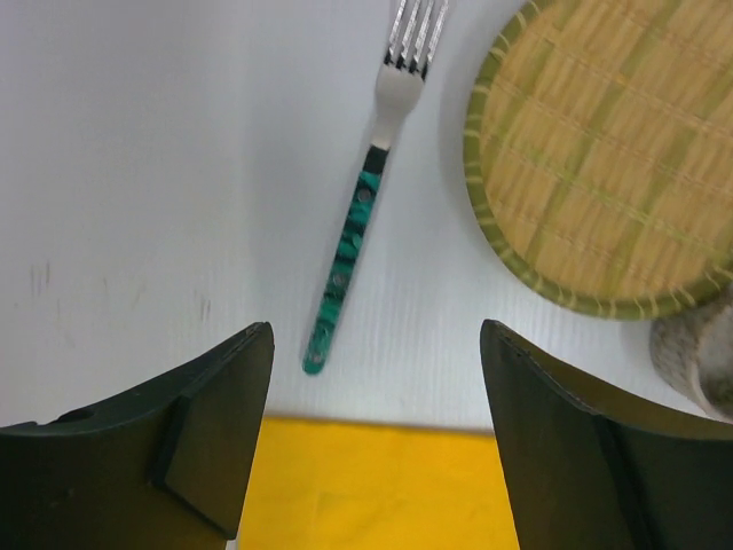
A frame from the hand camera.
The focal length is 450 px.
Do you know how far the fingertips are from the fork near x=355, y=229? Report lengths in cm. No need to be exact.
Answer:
10 cm.
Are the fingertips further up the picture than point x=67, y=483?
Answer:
Yes.
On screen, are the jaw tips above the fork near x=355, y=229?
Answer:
No.
